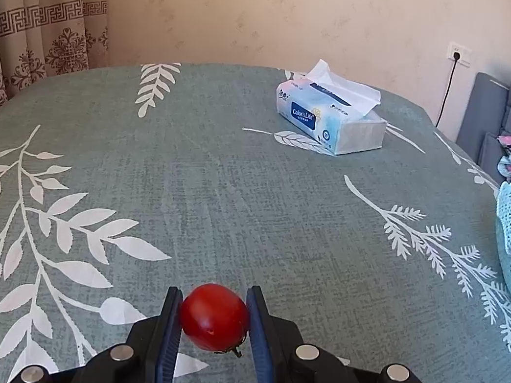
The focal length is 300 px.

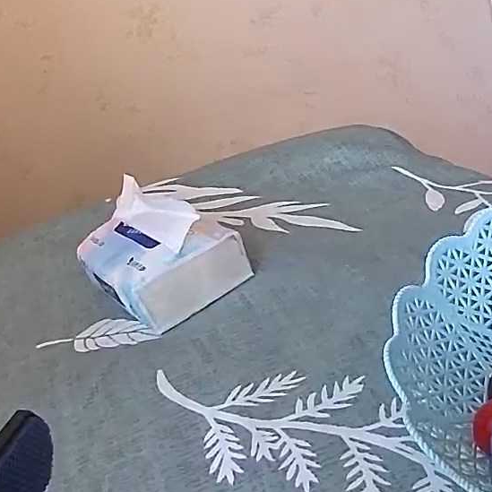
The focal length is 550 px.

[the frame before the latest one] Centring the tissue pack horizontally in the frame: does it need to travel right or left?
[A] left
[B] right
[A]
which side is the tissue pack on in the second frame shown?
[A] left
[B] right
[A]
